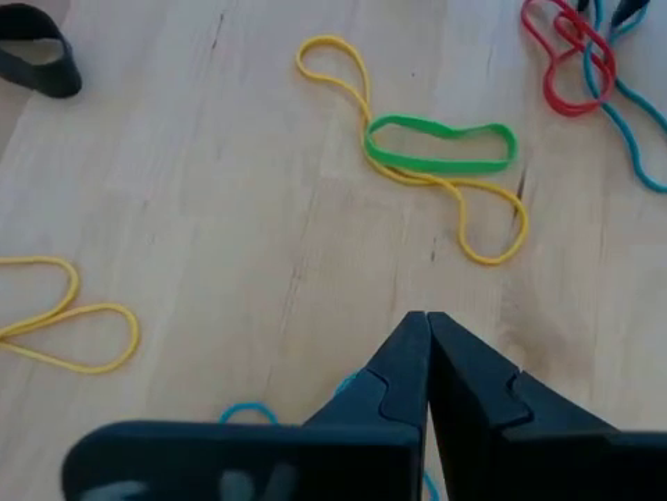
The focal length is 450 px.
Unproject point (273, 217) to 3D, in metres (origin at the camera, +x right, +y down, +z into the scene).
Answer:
(-0.027, -0.015, 0.207)

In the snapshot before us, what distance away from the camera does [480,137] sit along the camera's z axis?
0.219 m

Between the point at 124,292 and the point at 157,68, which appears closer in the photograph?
the point at 124,292

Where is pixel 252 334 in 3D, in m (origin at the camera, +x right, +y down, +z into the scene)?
(-0.034, 0.036, 0.193)

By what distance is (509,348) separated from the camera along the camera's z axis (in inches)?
7.53

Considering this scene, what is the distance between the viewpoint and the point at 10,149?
0.215 m

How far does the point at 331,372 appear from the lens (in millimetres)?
189

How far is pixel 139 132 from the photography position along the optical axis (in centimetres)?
21.7

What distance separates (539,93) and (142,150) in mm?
199

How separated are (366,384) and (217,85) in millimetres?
195

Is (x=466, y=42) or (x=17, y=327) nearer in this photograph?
(x=17, y=327)

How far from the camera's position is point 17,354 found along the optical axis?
0.191m

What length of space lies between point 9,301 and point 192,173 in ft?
0.299

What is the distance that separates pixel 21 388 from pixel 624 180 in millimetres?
285

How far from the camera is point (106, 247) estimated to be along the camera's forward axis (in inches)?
7.99

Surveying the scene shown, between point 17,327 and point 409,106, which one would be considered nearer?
point 17,327

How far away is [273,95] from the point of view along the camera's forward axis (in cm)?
22.4

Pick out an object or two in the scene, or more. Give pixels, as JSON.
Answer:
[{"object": "green band", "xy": [439, 144]}]
